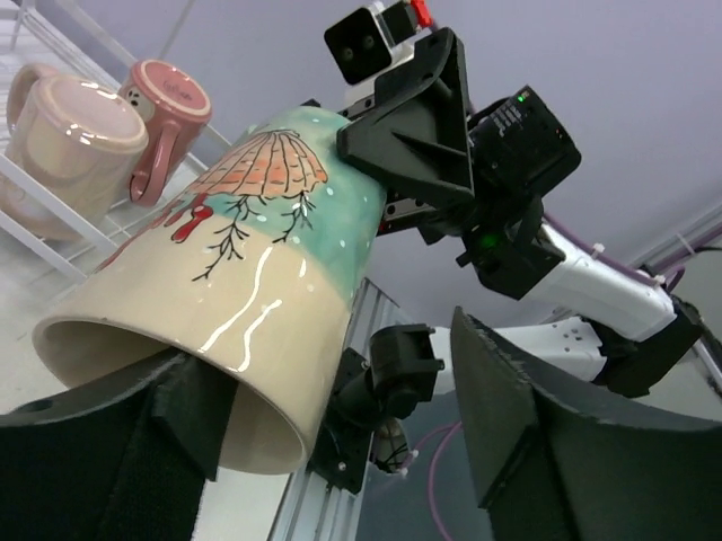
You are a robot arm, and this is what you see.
Estimate the distance between the camera and point (x=301, y=524).
~431 mm.

Report the depth value at point (x=264, y=484).
~433 mm.

Estimate depth: point (x=487, y=449).
~108 mm.

Camera distance of point (x=401, y=283)?
~805 mm.

Point (x=134, y=446) and point (x=301, y=524): distance?
~411 mm.

I'm wondering how far point (x=358, y=451) is from point (x=487, y=449).
~447 mm.

